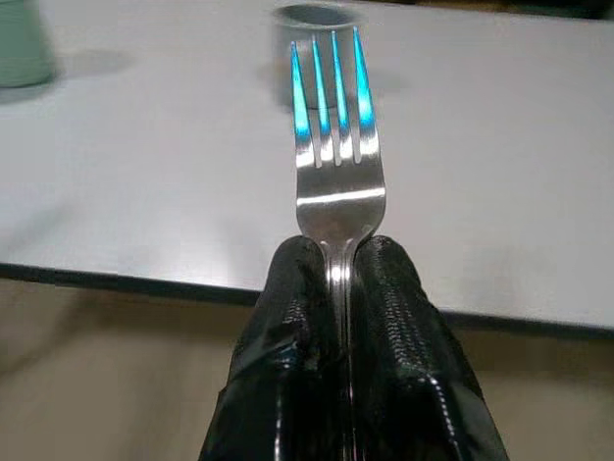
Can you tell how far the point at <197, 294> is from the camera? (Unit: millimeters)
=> 220 mm
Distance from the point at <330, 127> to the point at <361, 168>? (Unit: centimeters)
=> 1.8 cm
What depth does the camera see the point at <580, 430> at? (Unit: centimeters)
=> 86.2 cm
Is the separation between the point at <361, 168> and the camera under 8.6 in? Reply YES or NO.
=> YES
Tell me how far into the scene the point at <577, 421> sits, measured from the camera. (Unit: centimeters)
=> 87.6 cm
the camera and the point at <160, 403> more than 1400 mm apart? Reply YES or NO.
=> NO
